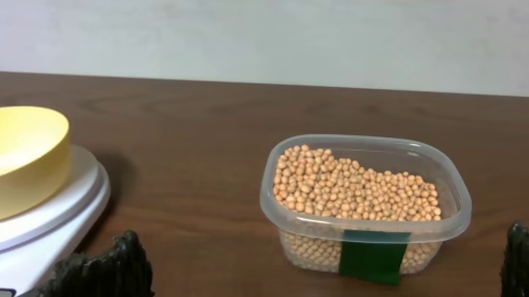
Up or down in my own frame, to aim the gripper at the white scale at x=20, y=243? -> down
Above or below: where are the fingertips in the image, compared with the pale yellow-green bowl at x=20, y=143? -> below
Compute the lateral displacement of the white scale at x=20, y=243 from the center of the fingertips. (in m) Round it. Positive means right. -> -0.23
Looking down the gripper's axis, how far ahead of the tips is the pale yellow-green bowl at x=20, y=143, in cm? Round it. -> 22
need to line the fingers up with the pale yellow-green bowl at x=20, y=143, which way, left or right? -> left
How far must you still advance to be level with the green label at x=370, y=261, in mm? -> 138
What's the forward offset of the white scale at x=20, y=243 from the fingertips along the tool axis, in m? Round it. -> 0.14
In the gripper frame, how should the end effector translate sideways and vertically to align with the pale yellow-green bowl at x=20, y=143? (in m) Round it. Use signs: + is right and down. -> -0.27, 0.06
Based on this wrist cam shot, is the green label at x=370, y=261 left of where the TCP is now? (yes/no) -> no
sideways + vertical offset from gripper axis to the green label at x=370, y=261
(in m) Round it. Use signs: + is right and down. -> 0.04, 0.12
